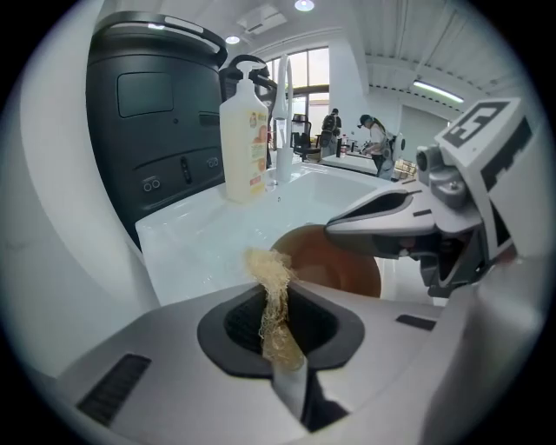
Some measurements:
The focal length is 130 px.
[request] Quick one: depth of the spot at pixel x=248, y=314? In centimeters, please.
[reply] 7.4
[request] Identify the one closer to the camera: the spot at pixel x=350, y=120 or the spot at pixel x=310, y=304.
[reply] spot at pixel x=310, y=304
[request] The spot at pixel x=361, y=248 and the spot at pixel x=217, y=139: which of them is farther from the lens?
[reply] spot at pixel x=217, y=139
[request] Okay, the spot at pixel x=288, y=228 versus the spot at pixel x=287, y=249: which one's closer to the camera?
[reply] spot at pixel x=287, y=249
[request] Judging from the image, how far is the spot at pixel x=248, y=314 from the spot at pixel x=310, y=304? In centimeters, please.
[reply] 4.1
